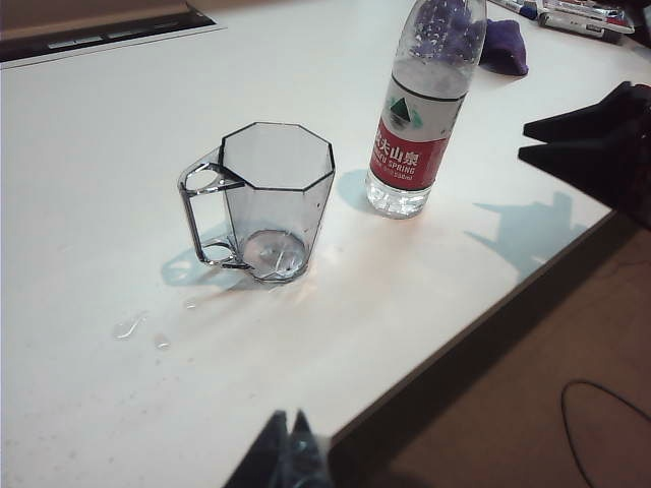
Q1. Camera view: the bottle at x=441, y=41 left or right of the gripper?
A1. right

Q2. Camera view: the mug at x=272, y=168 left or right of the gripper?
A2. left

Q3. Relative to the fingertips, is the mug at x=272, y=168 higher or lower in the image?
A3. higher

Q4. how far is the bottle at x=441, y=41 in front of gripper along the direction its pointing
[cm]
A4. 28.8

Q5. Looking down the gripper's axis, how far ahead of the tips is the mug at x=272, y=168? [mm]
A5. 274

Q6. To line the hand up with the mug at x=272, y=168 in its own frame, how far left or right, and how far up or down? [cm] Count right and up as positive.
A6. -4.1, -4.1

